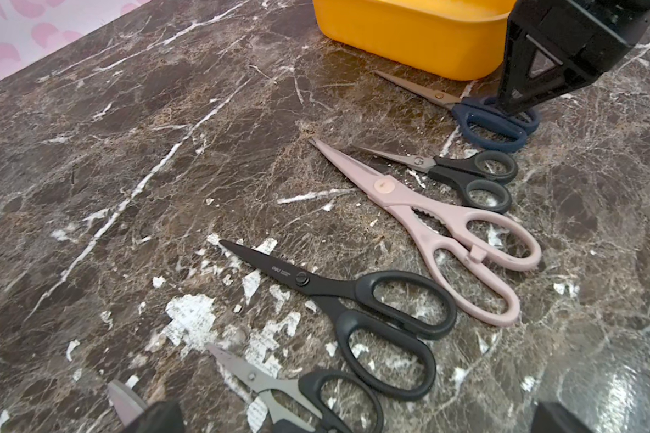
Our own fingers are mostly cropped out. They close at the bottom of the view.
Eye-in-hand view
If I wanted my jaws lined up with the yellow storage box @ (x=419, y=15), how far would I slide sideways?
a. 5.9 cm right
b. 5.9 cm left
a. 5.9 cm right
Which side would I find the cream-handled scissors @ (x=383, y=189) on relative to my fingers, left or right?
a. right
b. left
a. right
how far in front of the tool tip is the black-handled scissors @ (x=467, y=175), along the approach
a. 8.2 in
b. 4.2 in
a. 8.2 in
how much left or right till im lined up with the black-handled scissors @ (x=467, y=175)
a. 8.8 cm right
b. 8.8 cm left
a. 8.8 cm right
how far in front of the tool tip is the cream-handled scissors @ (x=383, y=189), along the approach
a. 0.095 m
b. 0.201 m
b. 0.201 m
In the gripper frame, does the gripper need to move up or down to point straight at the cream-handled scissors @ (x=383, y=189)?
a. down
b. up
a. down
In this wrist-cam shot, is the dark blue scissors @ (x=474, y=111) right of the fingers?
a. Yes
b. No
a. Yes
